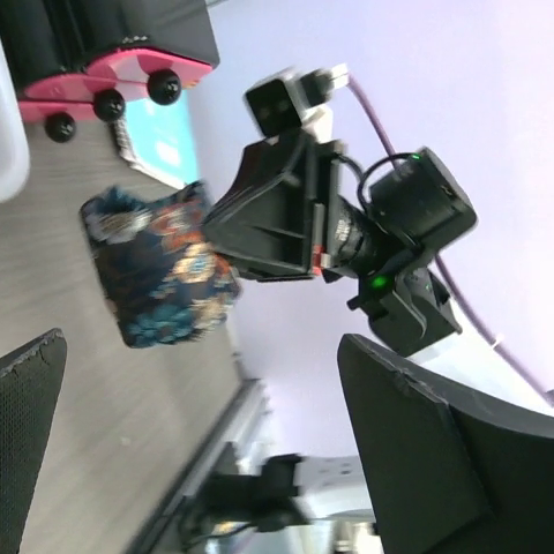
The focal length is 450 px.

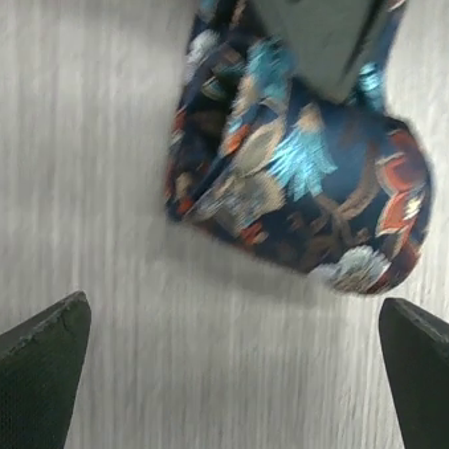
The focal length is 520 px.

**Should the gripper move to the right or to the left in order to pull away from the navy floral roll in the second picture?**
left

